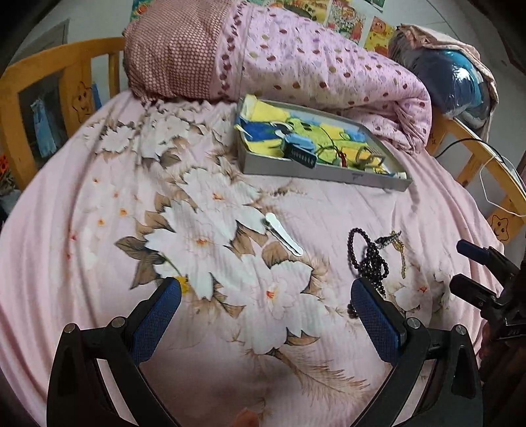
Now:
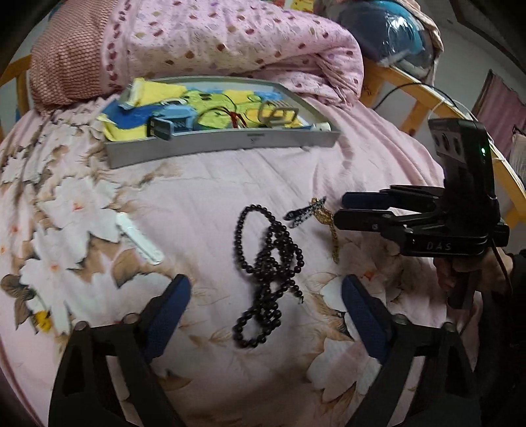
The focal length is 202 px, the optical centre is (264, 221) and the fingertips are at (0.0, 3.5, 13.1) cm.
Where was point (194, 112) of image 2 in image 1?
[314, 145]
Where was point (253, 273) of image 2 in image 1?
[360, 273]
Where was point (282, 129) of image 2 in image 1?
[375, 173]
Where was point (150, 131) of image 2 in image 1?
[286, 153]
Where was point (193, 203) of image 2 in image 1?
[322, 219]
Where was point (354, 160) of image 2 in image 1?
[420, 205]
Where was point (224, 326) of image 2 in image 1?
[343, 303]
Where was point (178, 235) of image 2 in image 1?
[314, 239]
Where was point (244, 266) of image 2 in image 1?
[356, 268]
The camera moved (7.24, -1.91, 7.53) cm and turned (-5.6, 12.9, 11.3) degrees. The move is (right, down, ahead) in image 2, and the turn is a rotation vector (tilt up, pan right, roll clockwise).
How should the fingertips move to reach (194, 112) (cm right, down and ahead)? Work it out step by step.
Same point in image 1: (314, 145)
Lens distortion: too large to triangulate
Estimated depth: about 21.2 cm
Right of the camera: about -8.6 cm
Down from the camera: about -13.4 cm
Offset = (right, down, depth) - fingertips = (-8.6, -13.4, 21.2) - (0.0, 3.5, 13.1) = (-8.6, -16.9, 8.1) cm
Between the fingers? no
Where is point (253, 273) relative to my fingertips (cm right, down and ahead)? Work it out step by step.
Same point in image 1: (360, 273)
Lens distortion: too large to triangulate
Estimated depth: about 14.3 cm
Right of the camera = (x - centre x) * depth / focal length = (253 - 264) * 14.3 / 202 = -0.8 cm
Down from the camera = (y - centre y) * depth / focal length = (273 - 221) * 14.3 / 202 = 3.7 cm
Offset = (right, down, depth) - fingertips = (-0.8, 3.7, 14.3) - (0.0, 3.5, 13.1) = (-0.8, 0.2, 1.2) cm
Between the fingers? maybe
